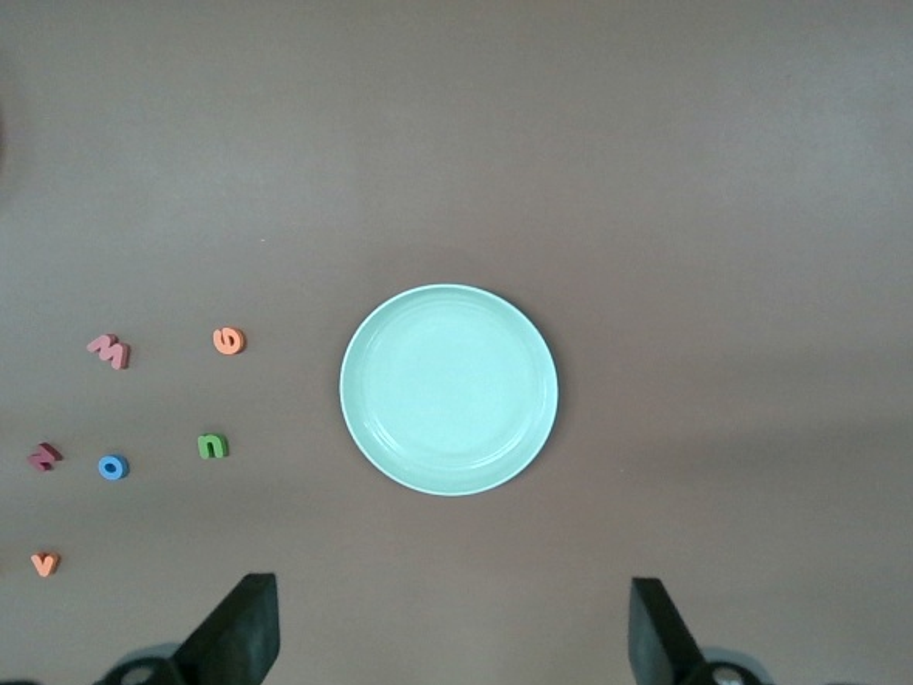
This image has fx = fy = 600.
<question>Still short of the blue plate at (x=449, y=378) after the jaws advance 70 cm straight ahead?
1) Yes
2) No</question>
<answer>2</answer>
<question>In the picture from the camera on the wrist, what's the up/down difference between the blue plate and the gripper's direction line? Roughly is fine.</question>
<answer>1 cm up</answer>
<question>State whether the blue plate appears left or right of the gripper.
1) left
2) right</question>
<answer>1</answer>
